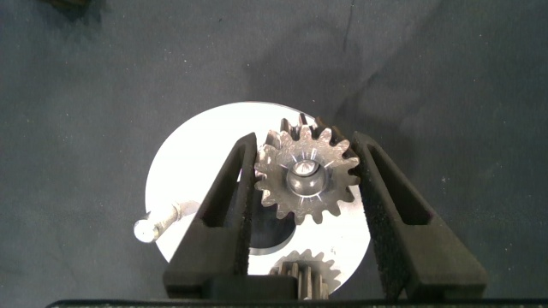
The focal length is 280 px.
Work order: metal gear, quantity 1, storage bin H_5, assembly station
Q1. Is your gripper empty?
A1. No, it's holding a gear.

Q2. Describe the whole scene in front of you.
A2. A metal gear is held between two dark gripper fingers above a round white plate on a dark surface. A light-coloured peg stands near the left edge of the plate, and another toothed metal part is partly visible at the bottom of the view.

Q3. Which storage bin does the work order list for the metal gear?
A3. The work order lists storage bin H_5 for the metal gear.

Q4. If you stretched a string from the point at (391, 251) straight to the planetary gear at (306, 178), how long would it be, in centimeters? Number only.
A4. 4.3

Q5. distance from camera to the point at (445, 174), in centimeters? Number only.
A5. 15.2

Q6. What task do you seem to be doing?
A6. Assembling gears on a round plate

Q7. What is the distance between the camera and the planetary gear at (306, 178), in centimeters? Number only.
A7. 11.1

